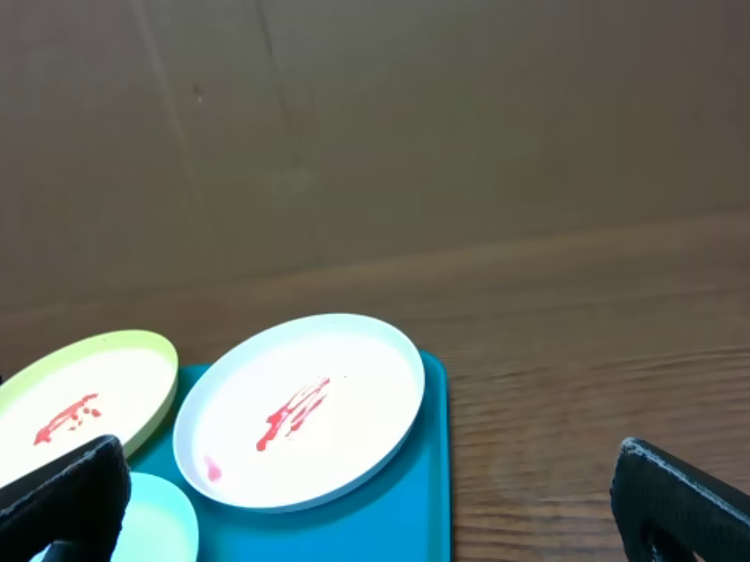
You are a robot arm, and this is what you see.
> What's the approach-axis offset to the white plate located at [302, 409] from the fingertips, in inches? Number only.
9.1
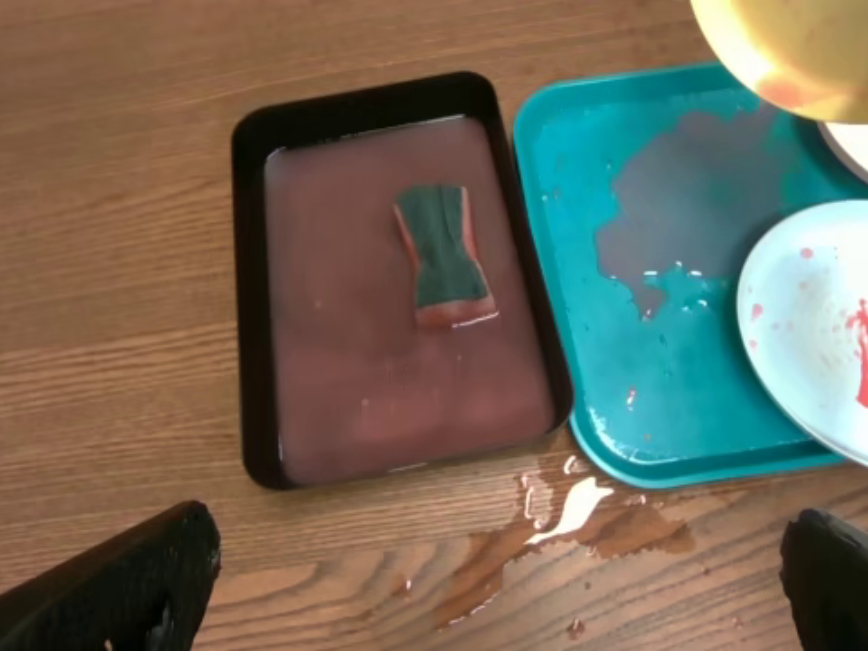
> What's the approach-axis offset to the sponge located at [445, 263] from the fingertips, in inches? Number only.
11.1
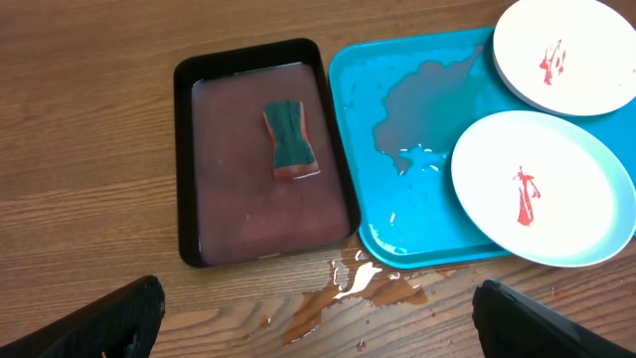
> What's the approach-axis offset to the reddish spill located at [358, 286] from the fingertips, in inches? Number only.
7.2
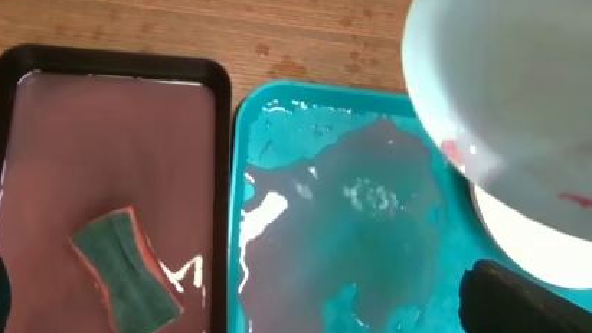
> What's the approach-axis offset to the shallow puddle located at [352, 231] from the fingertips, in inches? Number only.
9.8
